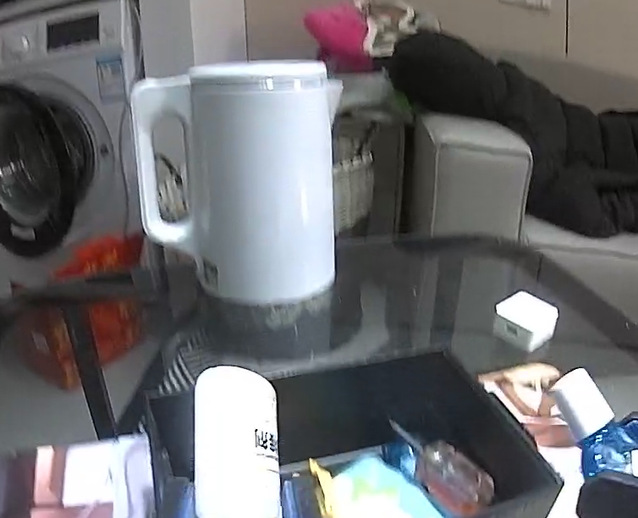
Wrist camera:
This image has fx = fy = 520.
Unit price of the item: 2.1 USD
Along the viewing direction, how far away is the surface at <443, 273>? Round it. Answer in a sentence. Seen from the camera, the surface at <443, 273> lies at a depth of 57 cm.
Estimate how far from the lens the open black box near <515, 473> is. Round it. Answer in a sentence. The open black box near <515, 473> lies at roughly 22 cm from the camera.
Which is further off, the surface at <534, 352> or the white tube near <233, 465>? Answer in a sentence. Seen from the camera, of the surface at <534, 352> and the white tube near <233, 465> the further one is the surface at <534, 352>.
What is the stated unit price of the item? The stated unit price of the item is 2.1 USD.
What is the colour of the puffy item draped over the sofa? The puffy item draped over the sofa is black.
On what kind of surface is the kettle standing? The kettle is standing on a dark glass table.
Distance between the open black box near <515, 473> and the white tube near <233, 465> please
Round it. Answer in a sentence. Between the open black box near <515, 473> and the white tube near <233, 465>, the distance is 18 cm.
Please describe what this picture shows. The picture shows a white kettle on a dark glass table with an open black box of small items in front of it, and a washing machine and a sofa in the background.
